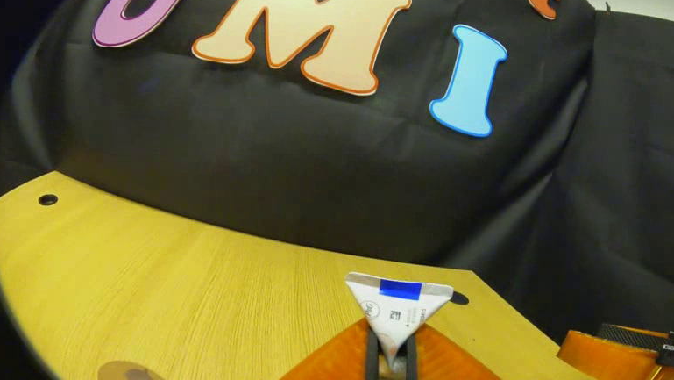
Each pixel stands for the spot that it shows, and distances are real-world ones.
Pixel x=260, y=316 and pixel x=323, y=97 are 40.5 centimetres apart.
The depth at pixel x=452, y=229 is 60.2 centimetres.
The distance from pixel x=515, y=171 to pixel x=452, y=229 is 22.9 centimetres.
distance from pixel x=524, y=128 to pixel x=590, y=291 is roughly 49.5 centimetres
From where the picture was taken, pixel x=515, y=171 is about 57.6 centimetres away.
